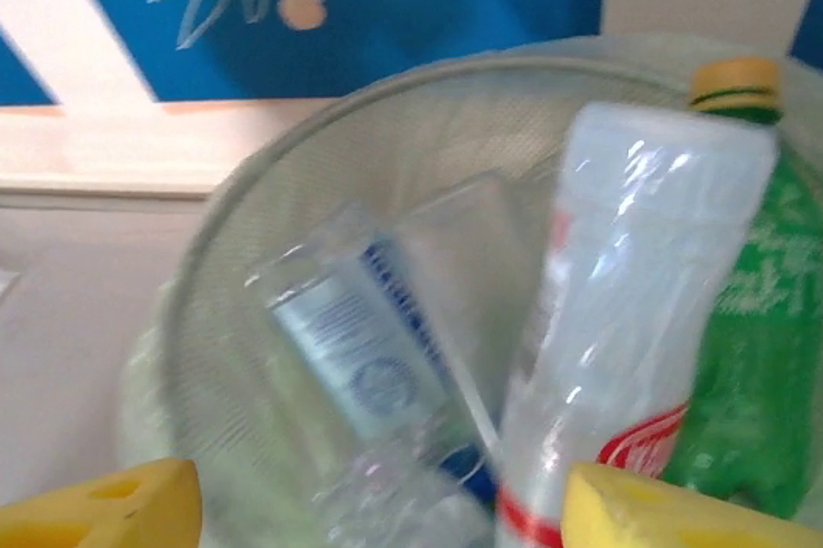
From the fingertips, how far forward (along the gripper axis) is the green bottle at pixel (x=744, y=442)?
8.5 centimetres

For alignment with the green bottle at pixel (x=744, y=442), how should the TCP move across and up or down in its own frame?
right: 12.0 centimetres, down: 6.8 centimetres

